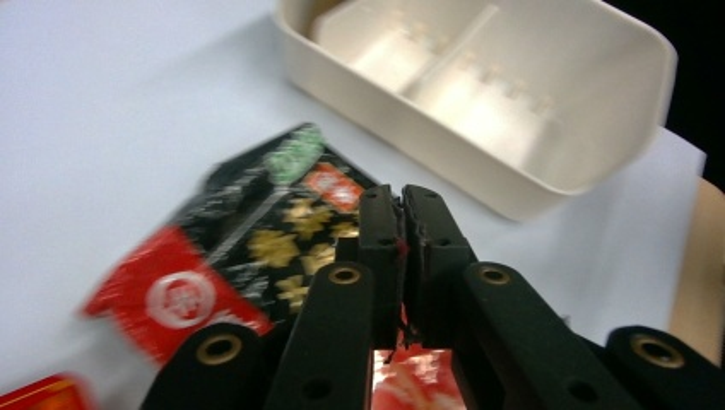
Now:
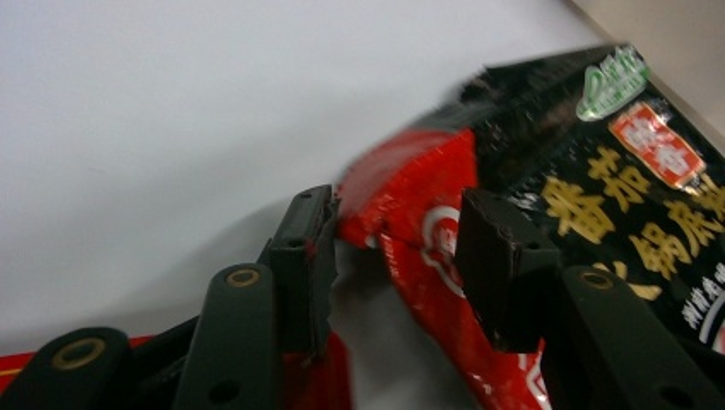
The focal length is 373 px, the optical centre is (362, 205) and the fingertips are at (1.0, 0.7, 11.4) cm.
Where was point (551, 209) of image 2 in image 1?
[254, 253]
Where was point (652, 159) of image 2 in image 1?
[329, 197]
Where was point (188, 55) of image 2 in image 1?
out of view
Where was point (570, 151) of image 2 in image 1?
[271, 207]
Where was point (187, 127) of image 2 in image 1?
out of view
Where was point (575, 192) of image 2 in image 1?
[274, 235]
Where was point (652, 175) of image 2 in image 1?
[330, 208]
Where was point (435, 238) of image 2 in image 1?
[168, 295]
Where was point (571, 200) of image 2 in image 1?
[271, 242]
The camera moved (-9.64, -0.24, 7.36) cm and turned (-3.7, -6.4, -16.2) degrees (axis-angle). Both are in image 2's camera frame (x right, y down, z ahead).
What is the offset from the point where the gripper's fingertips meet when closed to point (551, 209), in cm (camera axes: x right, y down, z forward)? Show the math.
Same point in image 1: (254, 253)
Lens distortion: small
Corrected for the turn = (254, 253) rotated by (3.7, 6.4, 16.2) degrees = (292, 203)
Disparity in x = 292 − 551 = -259 px
Pixels from centre = 292 − 362 = -70 px
Depth = (focal length × move right − pixels from centre × move ahead) / disparity = (373 × (-9.64) − (-70) × 7.36) / (-259) = (-3595.72 − (-515.2)) / (-259) = -3080.52 / (-259) = 11.9 cm
Right of the camera = (x − centre x) × depth / focal length = (551 − 362) × 11.9 / 373 = 6.0 cm
Down from the camera = (y − centre y) × depth / focal length = (209 − 205) × 11.9 / 373 = 0.1 cm
From the fingertips = (right, down, depth) − fingertips = (6.0, 0.1, 11.9) − (1.0, 0.7, 11.4) = (5.0, -0.6, 0.5) cm
Between the fingers? no
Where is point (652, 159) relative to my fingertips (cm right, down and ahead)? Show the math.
Same point in image 1: (329, 197)
Lens distortion: small
Corrected for the turn = (329, 197) rotated by (3.7, 6.4, 16.2) degrees = (377, 170)
Disparity in x = 377 − 652 = -275 px
Pixels from centre = 377 − 362 = 15 px
Depth = (focal length × move right − pixels from centre × move ahead) / disparity = (373 × (-9.64) − 15 × 7.36) / (-275) = (-3595.72 − 110.4) / (-275) = -3706.12 / (-275) = 13.5 cm
Right of the camera = (x − centre x) × depth / focal length = (652 − 362) × 13.5 / 373 = 10.5 cm
Down from the camera = (y − centre y) × depth / focal length = (159 − 205) × 13.5 / 373 = -1.7 cm
From the fingertips = (right, down, depth) − fingertips = (10.5, -1.7, 13.5) − (1.0, 0.7, 11.4) = (9.5, -2.4, 2.1) cm
Between the fingers? no
